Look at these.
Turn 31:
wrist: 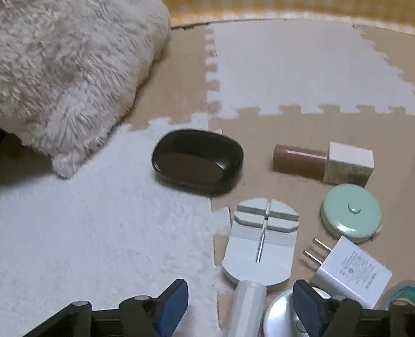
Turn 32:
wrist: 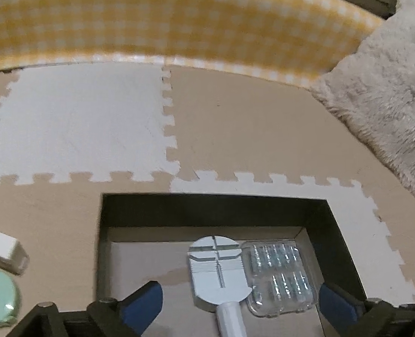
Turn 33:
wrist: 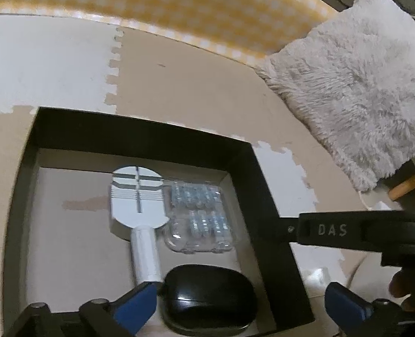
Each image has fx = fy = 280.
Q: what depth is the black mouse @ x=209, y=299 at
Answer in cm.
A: Approx. 18.9 centimetres.
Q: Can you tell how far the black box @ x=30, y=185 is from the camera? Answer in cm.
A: Approx. 19.9 centimetres.
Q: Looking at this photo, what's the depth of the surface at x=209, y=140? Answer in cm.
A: Approx. 26.1 centimetres.
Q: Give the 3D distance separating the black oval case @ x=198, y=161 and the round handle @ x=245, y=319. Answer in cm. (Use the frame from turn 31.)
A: Approx. 12.6 centimetres.
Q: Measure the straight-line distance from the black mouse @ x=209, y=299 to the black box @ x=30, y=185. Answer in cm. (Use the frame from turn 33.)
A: Approx. 17.0 centimetres.
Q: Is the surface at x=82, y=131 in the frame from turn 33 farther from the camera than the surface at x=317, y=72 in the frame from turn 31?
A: Nope.
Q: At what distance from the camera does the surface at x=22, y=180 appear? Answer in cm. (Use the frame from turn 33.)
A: Approx. 16.3 centimetres.
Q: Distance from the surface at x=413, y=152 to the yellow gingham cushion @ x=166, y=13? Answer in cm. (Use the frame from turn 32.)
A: Approx. 49.3 centimetres.
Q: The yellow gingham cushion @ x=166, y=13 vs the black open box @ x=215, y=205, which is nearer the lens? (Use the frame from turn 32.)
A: The black open box.
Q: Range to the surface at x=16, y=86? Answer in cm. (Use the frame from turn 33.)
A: Approx. 28.4 centimetres.
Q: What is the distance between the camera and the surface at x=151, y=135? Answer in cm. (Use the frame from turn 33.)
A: Approx. 24.2 centimetres.
